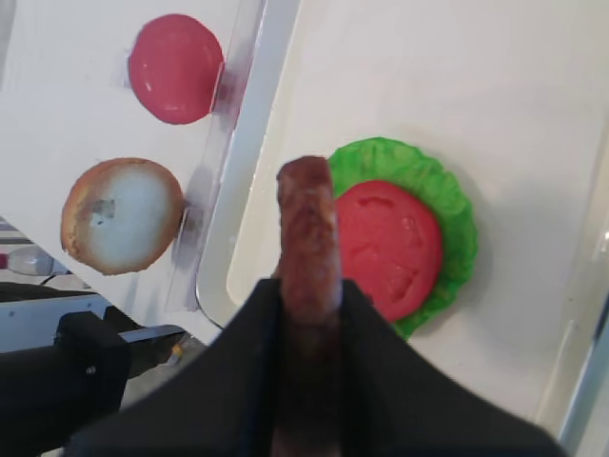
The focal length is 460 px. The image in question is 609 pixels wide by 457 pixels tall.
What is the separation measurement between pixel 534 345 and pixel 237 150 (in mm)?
233

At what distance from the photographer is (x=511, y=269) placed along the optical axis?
0.254m

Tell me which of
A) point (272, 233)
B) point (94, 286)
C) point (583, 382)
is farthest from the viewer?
point (94, 286)

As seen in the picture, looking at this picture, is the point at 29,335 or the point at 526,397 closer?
the point at 526,397

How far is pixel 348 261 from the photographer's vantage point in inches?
10.84

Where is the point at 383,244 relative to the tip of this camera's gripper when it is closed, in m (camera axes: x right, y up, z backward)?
(0.044, 0.008, -0.141)

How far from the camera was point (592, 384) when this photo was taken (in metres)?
0.228

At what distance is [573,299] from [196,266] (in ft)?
0.844

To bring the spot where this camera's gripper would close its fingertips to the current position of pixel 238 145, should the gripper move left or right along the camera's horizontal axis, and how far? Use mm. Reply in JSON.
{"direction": "left", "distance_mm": 52}

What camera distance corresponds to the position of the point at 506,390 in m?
0.252

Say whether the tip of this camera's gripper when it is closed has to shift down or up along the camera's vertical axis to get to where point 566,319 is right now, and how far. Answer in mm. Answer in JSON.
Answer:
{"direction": "down", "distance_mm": 28}

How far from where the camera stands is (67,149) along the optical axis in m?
0.527

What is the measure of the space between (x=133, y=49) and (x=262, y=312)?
0.915 ft

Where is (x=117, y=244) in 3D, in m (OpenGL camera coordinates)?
(-0.145, -0.023, -0.356)

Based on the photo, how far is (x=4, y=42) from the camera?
61.5 centimetres

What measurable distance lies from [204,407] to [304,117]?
0.292 m

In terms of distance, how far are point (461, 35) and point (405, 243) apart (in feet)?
0.421

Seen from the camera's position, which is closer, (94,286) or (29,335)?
(94,286)

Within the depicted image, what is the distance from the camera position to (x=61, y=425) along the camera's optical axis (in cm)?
44.0

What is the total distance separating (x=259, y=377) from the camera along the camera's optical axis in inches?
2.94

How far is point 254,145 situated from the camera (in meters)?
0.358

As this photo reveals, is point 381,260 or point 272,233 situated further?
point 272,233

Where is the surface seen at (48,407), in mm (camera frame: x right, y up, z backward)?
(-236, -177, -427)

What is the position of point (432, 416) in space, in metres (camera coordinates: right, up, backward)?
(0.016, -0.026, -0.061)

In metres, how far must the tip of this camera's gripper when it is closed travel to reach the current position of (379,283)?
0.147

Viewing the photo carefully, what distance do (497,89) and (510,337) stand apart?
0.449 ft

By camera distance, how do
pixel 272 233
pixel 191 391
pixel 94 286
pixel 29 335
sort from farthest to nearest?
pixel 29 335
pixel 94 286
pixel 272 233
pixel 191 391
